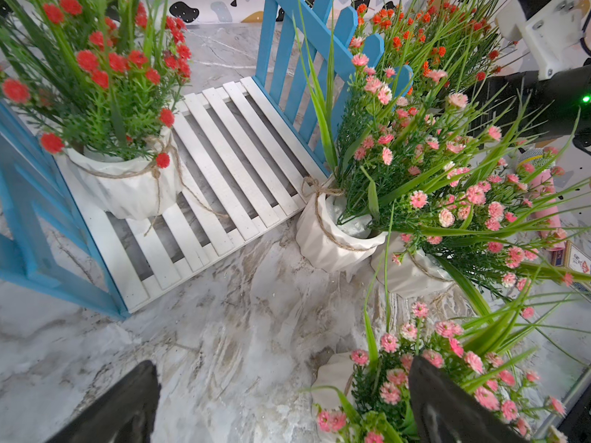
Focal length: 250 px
> Distance from camera to the surface at (120, 391): does it exceed 100 mm? Return JSON.
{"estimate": false}
> Estimate the real-world distance between the surface at (326, 194) and the surface at (236, 126). In mm, please. Return JSON.
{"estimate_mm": 169}
> As seen in the photo, which lies farther from the camera: the surface at (105, 237) or the surface at (371, 162)? Return JSON.
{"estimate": "surface at (105, 237)"}
